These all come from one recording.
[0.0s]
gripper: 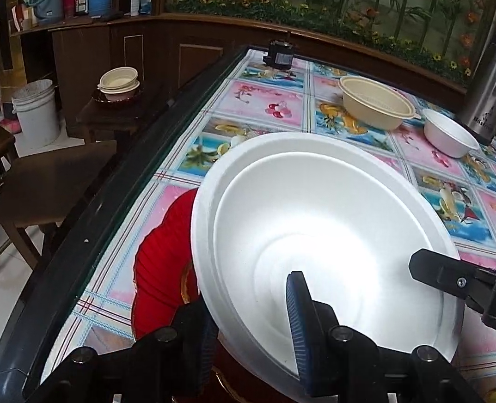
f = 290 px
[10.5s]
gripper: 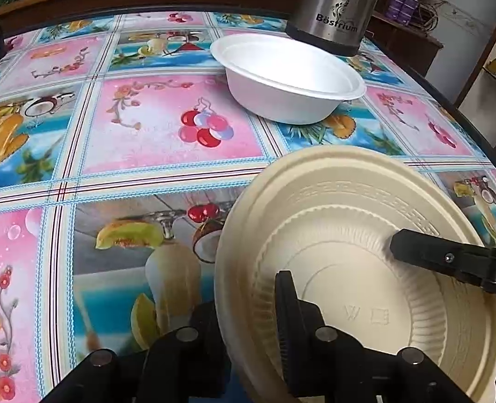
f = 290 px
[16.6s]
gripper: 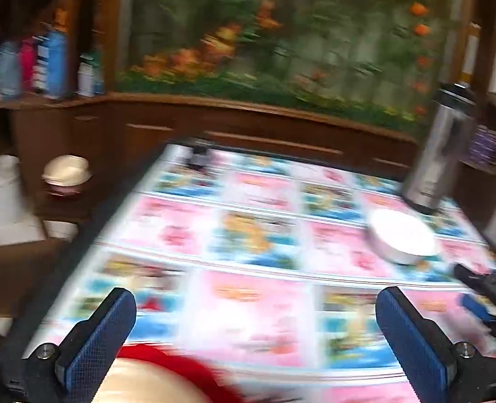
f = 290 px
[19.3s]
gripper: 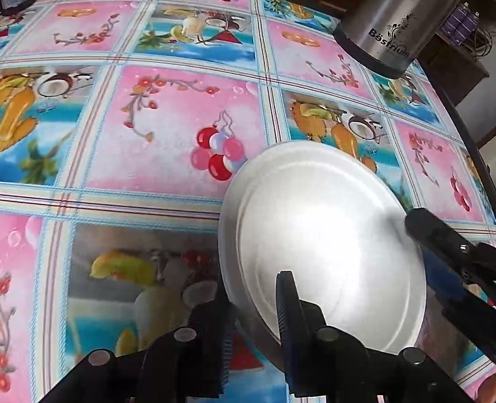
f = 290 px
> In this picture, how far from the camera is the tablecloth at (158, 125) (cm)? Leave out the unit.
19.5
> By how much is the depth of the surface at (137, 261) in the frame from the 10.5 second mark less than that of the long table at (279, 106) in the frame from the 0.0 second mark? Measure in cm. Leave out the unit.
29.3
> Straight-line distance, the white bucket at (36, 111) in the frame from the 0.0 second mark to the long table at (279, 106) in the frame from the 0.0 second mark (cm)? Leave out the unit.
162.1
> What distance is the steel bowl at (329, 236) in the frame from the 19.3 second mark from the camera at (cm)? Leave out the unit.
16.9
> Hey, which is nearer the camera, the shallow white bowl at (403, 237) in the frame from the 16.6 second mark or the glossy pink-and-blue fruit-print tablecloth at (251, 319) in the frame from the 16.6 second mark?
glossy pink-and-blue fruit-print tablecloth
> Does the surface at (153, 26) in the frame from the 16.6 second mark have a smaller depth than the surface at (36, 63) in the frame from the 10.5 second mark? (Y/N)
N
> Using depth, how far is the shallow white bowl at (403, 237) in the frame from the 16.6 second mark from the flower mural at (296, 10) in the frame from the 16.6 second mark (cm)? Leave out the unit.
114.8
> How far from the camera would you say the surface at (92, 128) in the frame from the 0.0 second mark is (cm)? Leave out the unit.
87.9
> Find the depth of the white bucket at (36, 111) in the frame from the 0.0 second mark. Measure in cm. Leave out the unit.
129.3
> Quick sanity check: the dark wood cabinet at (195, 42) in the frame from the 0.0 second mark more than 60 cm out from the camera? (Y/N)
Y
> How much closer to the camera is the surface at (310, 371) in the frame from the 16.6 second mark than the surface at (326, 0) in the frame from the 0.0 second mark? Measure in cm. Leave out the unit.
83.7
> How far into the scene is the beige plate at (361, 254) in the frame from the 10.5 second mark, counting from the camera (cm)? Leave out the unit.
15.3
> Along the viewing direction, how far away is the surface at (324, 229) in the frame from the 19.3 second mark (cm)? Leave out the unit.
16.8
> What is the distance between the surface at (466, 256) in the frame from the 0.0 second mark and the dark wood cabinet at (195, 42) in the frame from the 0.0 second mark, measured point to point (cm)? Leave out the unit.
140.5
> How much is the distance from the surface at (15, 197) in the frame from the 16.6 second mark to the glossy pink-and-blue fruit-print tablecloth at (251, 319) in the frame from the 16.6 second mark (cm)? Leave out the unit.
180.2
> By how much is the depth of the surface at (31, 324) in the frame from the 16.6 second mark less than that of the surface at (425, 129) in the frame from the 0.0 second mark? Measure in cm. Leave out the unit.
20.2
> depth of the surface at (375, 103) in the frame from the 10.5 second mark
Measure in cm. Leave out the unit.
29.4
